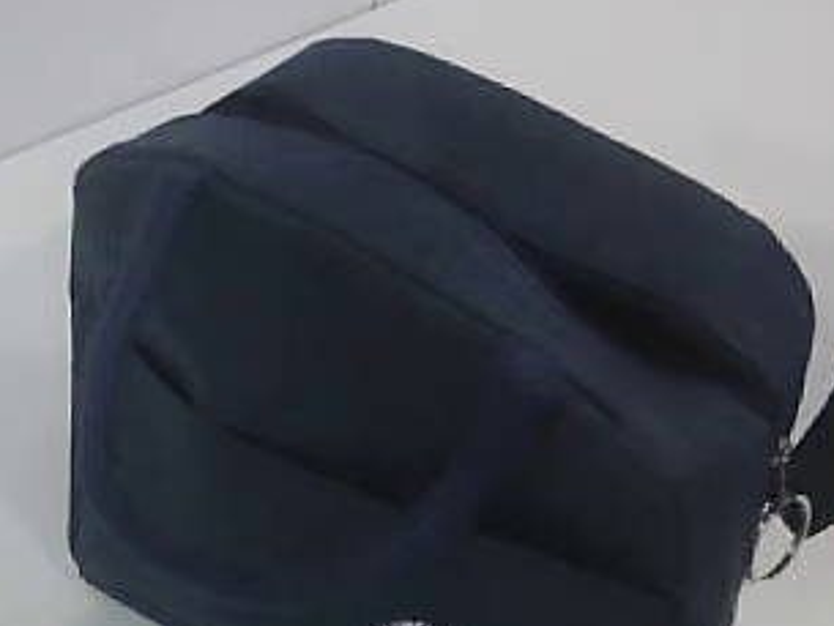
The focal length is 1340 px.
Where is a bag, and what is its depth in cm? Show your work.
Position in the image: (441, 373)
Endpoints: (73, 241), (741, 575)
Apparent size = sqrt((741 - 73)^2 + (575 - 241)^2) = 747 px
Real size: about 19.9 cm
Distance = focal length * real size / apparent size = 1340 * 19.9 / 747 = 35.7 cm
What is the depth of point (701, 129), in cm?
73.1
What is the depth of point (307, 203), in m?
0.328
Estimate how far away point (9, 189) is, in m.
0.647
